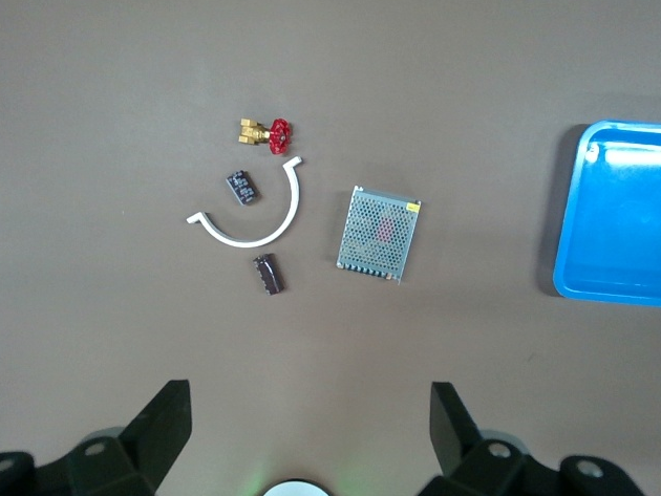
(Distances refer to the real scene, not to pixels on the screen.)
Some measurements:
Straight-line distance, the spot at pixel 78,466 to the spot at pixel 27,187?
about 28.1 inches
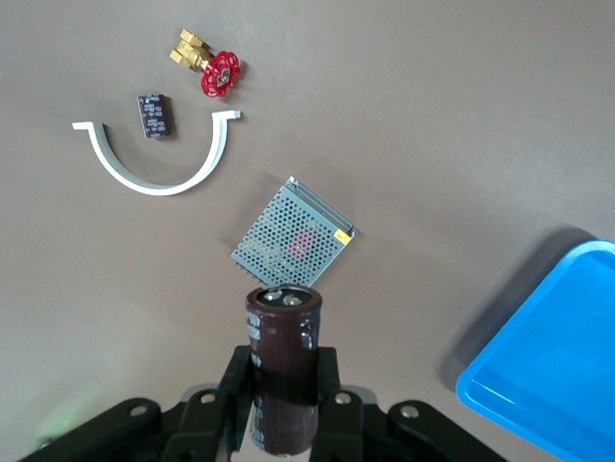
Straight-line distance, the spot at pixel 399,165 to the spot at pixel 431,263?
about 5.0 inches
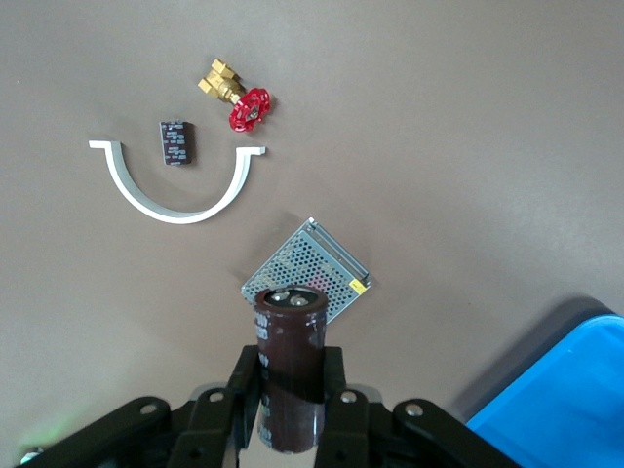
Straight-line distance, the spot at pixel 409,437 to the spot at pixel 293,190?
about 14.0 inches
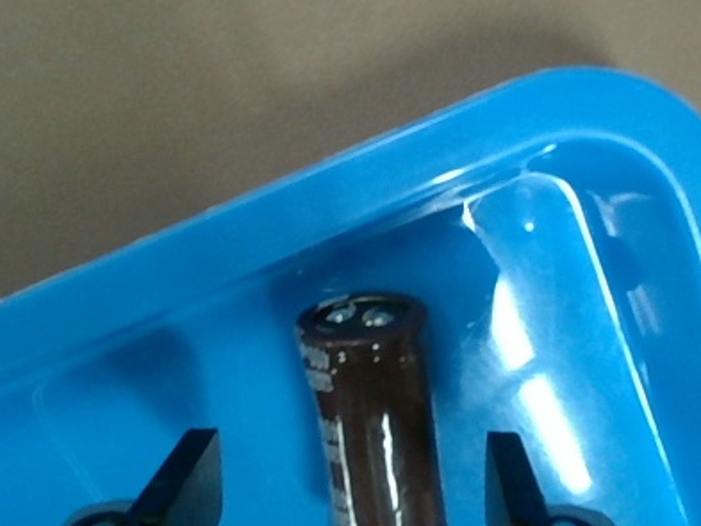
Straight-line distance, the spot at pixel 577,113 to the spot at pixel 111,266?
about 3.6 inches
